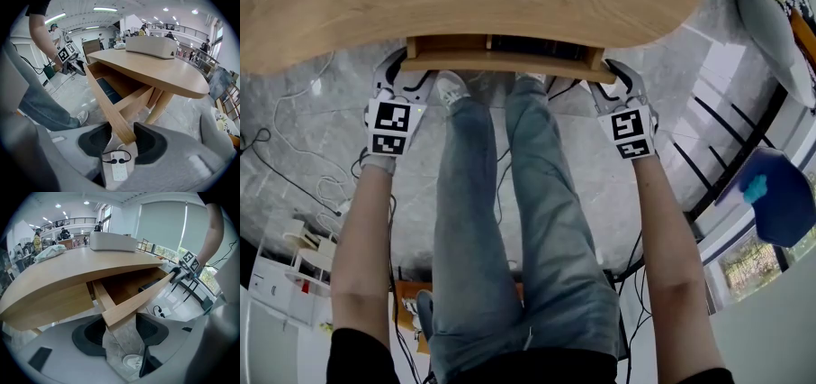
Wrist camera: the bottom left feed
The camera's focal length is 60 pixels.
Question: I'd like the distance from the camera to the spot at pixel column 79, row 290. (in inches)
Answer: 4.3 in.

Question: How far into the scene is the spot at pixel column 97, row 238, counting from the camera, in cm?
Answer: 19.1 cm.

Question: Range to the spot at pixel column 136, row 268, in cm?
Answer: 13.3 cm.

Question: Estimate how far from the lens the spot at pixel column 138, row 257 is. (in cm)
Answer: 20.1 cm.

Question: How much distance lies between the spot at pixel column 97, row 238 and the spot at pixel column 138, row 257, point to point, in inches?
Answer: 7.3 in.

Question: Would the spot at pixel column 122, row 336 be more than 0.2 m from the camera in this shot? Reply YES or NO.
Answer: YES.

